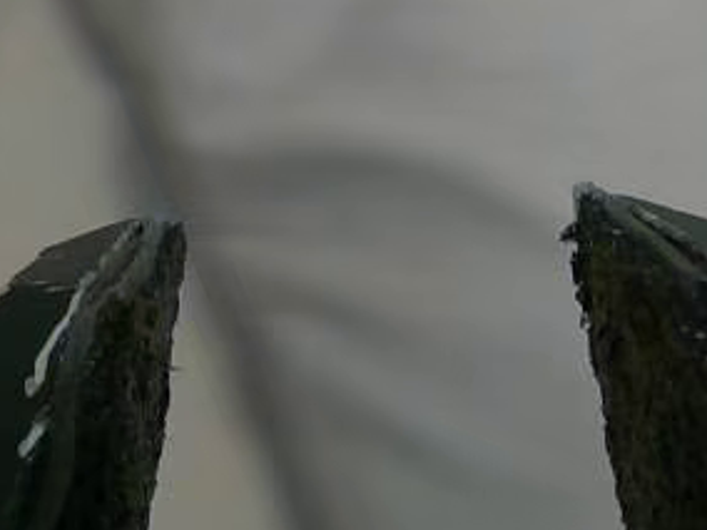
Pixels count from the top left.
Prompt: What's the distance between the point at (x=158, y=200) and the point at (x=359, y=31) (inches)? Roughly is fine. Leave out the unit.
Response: 6

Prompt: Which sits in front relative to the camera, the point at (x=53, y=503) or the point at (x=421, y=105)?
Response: point at (x=53, y=503)

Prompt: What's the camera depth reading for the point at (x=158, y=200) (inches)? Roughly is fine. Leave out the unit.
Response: 17

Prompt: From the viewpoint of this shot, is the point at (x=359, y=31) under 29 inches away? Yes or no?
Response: yes

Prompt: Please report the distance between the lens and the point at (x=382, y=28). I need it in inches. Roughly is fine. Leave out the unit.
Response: 13

